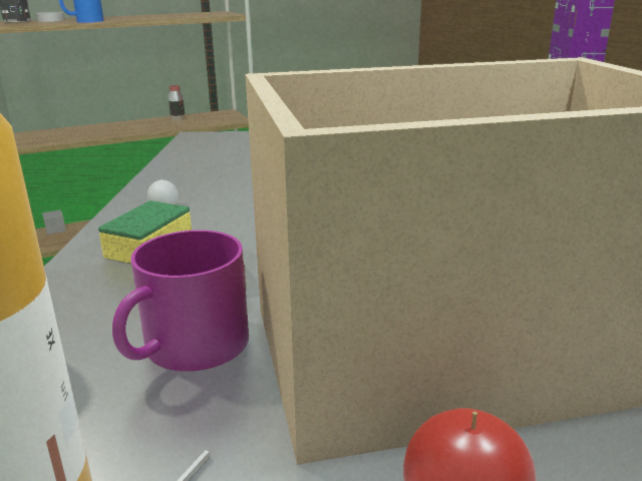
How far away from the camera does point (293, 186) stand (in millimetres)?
321

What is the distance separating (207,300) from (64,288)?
232 millimetres

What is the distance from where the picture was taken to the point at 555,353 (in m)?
0.409

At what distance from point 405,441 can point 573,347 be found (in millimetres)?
129

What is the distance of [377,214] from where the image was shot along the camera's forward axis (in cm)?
33.8

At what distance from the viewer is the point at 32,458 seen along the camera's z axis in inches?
12.03

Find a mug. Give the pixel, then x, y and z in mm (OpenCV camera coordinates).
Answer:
(188, 304), at (-102, 49, 469)

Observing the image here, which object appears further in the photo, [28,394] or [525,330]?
[525,330]

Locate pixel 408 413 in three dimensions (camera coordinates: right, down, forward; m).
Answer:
(0.058, 0.114, 0.403)

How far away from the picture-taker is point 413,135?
0.324 m

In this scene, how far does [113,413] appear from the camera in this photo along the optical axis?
449 mm

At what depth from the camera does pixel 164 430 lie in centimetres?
43.2

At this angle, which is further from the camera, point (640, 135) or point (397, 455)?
point (397, 455)

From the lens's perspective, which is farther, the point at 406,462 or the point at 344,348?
the point at 344,348

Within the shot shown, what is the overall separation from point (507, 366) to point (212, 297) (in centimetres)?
22.3

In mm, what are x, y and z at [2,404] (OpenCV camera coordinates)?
(-149, 77, 285)

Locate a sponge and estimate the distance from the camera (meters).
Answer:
[141, 227], 0.668 meters

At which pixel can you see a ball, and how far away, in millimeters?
(163, 192), 797 millimeters

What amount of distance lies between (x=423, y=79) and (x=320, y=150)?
227mm

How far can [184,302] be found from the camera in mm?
468
